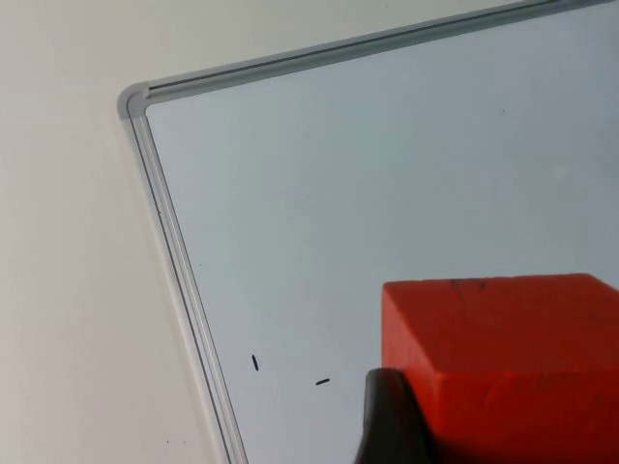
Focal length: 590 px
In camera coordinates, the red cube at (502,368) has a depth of 101 millimeters.
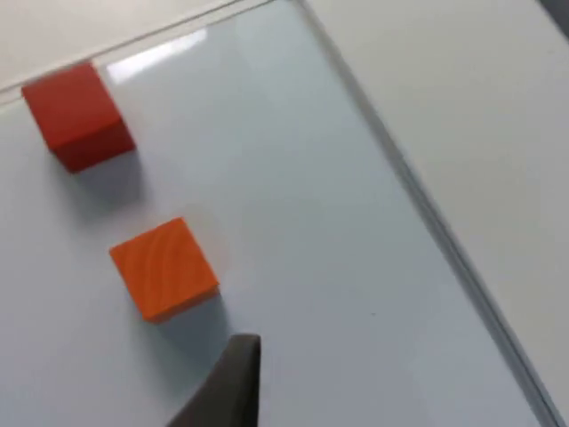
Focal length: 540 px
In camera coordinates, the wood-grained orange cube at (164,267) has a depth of 318 millimeters.
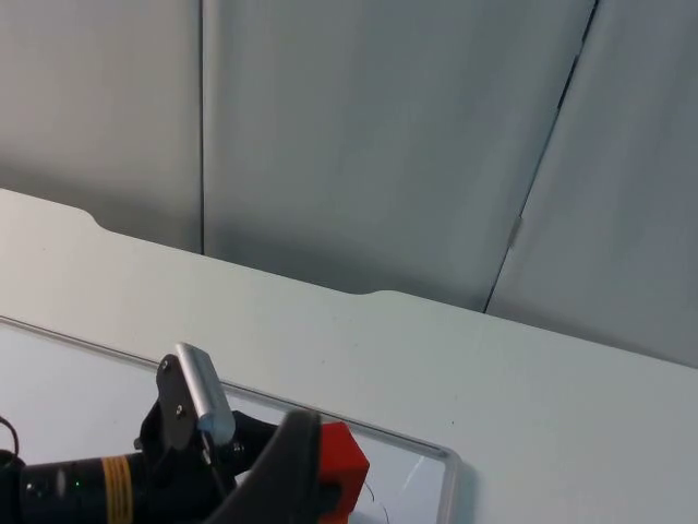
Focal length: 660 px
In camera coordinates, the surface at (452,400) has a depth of 728 millimeters.
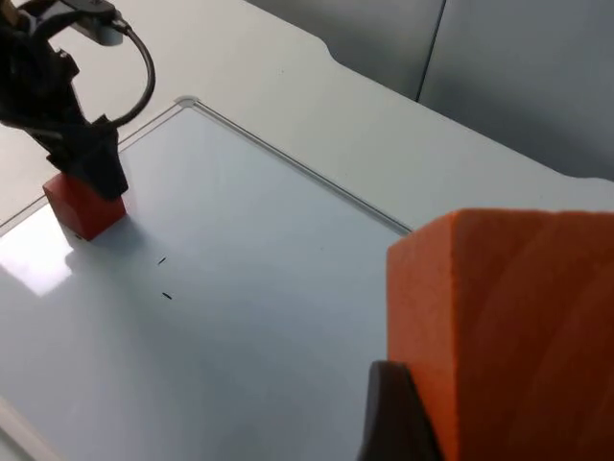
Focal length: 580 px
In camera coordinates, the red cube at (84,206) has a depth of 559 millimeters.
